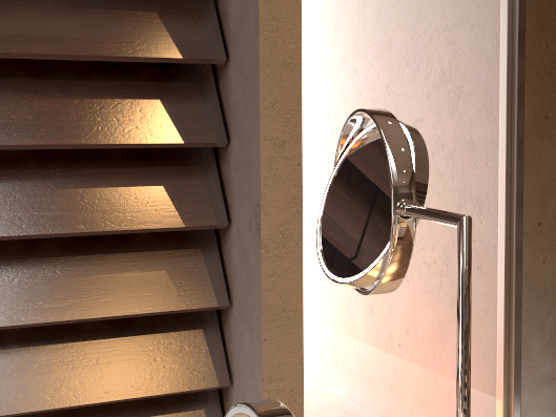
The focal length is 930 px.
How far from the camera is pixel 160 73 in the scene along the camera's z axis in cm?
217

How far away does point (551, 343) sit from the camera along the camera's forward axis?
3.00m

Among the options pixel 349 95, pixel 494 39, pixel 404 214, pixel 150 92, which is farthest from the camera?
pixel 494 39

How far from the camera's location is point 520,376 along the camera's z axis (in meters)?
2.97

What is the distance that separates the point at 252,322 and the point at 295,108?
484mm

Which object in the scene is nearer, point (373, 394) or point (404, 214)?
point (404, 214)

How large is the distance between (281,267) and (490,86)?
1.17 metres

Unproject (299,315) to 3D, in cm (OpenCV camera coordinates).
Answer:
(5, 24, 207)

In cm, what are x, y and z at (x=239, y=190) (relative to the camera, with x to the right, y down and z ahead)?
(-9, -4, 212)

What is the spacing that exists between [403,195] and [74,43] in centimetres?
134

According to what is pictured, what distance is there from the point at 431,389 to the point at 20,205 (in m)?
1.44

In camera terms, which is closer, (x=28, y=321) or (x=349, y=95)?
(x=28, y=321)

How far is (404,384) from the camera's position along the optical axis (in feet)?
9.25

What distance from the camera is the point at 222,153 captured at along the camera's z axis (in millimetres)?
2213

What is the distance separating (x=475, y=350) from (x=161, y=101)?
4.50 feet

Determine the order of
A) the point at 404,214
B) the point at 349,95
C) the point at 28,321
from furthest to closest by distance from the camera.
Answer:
the point at 349,95 → the point at 28,321 → the point at 404,214

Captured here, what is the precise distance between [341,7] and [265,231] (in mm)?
902

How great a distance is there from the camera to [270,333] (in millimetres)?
2043

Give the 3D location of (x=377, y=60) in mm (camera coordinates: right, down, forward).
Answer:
(291, -431, 2700)

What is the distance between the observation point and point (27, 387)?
2036mm

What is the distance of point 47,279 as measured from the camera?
2057 mm

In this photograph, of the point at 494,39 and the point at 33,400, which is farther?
the point at 494,39

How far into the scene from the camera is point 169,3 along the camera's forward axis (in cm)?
215
